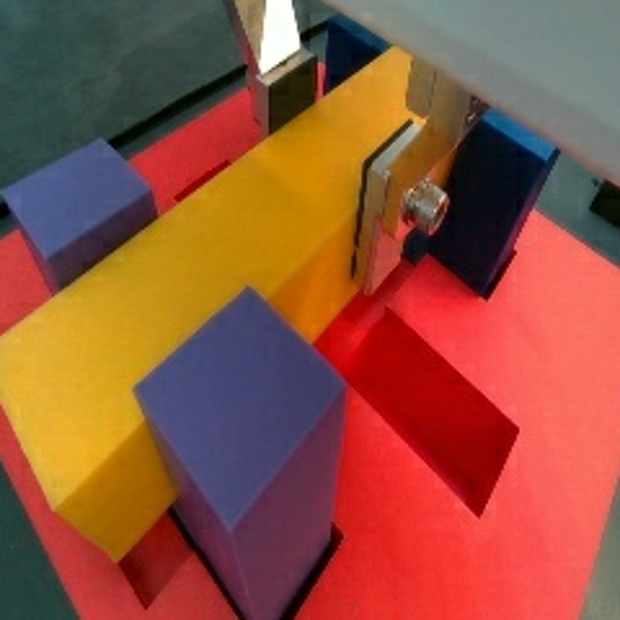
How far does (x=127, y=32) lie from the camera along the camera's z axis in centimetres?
28.7

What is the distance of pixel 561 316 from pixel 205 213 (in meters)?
0.16

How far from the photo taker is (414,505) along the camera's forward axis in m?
0.13

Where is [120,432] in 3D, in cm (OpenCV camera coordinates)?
(-3.8, 1.9, 8.1)

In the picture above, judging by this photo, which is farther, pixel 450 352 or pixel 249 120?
pixel 249 120

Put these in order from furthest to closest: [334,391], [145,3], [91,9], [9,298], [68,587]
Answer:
[145,3]
[91,9]
[9,298]
[68,587]
[334,391]

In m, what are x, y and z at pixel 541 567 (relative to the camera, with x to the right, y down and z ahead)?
(0.073, 0.061, 0.128)

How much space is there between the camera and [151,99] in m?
0.30

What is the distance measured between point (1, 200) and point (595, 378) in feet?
1.07

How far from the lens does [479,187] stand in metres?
0.16

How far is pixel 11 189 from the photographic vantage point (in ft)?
0.34

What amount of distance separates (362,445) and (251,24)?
10.8 centimetres

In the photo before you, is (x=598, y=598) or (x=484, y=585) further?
(x=598, y=598)

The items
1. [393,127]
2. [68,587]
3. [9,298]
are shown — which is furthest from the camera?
[9,298]

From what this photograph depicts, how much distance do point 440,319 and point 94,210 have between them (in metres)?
0.13

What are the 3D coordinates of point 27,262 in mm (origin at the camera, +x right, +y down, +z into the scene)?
(-119, -15, 166)

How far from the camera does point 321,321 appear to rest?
13.4cm

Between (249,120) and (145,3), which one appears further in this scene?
(145,3)

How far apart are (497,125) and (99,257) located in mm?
136

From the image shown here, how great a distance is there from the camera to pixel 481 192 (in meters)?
0.16

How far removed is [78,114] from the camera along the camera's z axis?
0.27 metres

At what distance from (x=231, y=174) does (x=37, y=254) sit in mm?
55

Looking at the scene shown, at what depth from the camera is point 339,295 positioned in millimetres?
135
